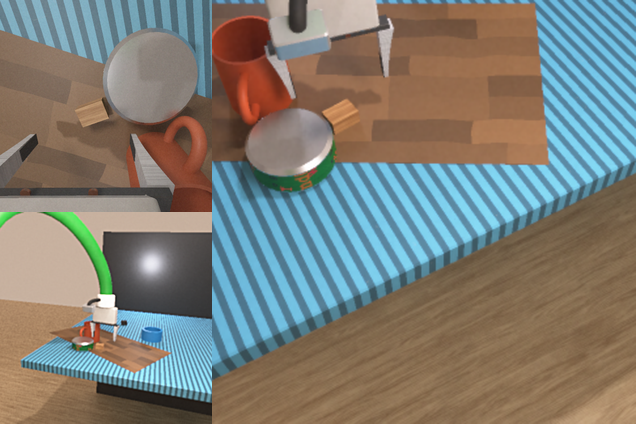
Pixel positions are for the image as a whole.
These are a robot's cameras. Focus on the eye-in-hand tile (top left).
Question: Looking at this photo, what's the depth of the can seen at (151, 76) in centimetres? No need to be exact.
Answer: approximately 11 cm

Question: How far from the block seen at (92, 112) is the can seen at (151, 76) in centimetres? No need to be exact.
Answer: approximately 7 cm

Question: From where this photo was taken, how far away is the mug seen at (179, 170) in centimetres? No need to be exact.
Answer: approximately 10 cm

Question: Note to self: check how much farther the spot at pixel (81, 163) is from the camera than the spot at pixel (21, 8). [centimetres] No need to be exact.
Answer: approximately 5 cm

